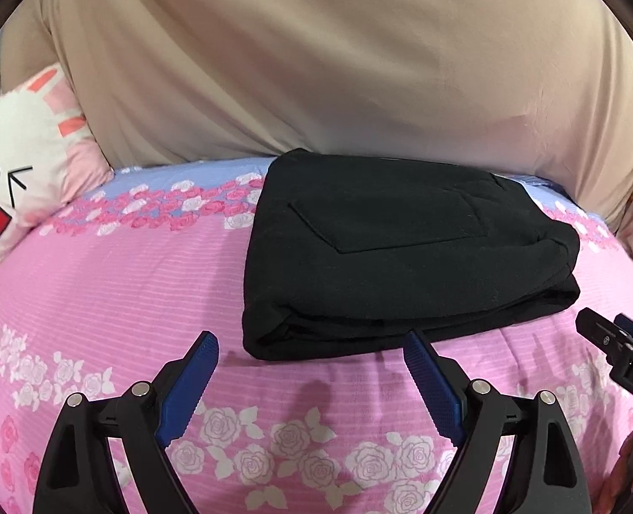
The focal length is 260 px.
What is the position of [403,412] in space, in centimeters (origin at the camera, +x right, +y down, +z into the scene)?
(5.1, 9.1, 12.8)

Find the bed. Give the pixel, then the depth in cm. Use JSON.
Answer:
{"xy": [111, 285], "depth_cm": 19.5}

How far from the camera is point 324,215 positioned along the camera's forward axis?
177mm

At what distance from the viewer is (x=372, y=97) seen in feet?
0.981

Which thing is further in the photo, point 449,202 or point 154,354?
point 449,202

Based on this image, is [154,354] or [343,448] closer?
[343,448]

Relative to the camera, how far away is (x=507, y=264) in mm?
139

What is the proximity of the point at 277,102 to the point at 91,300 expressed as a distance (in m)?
0.344

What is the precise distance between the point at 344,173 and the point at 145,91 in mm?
372

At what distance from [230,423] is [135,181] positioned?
45.8 cm

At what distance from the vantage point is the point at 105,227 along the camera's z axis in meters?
0.273

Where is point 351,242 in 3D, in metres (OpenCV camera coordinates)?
(0.021, -0.009, 0.155)

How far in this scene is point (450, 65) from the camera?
234mm

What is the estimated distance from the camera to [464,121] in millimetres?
305

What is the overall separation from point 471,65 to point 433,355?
0.357m

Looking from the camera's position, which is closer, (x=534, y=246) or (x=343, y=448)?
(x=343, y=448)

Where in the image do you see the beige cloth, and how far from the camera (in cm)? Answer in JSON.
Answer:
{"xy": [332, 73], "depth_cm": 27.5}

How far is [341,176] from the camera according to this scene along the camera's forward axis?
0.806 feet

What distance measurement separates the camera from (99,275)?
0.669 feet
